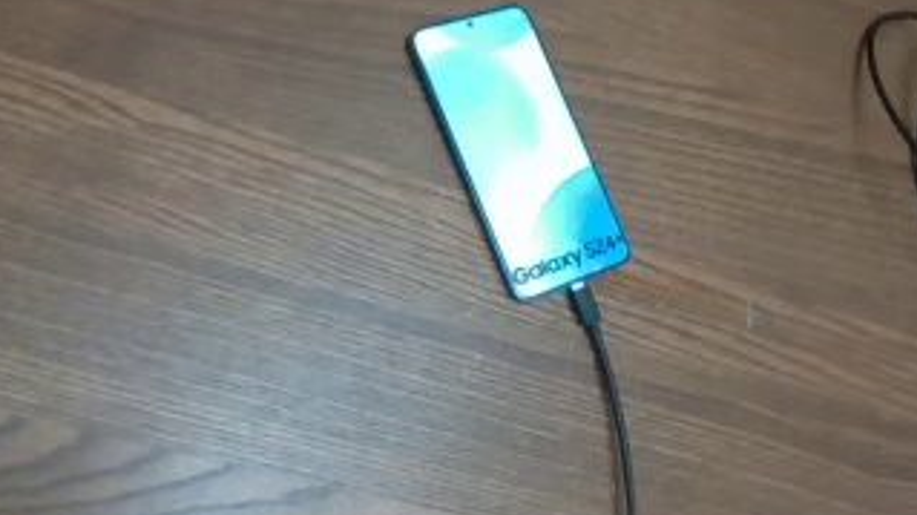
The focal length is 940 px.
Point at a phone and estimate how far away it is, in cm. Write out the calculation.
Location: (478, 53)
Edge pixels: (464, 17), (575, 280)
Apparent size = √((575 - 464)² + (280 - 17)²) = 285 px
Physical size ≈ 15.5 cm
Distance from the camera = focal length × physical size / apparent size = 940 × 15.5 / 285 = 51.1 cm
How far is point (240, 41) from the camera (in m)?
0.47
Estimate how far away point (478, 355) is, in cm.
47.7
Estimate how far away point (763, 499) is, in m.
0.51
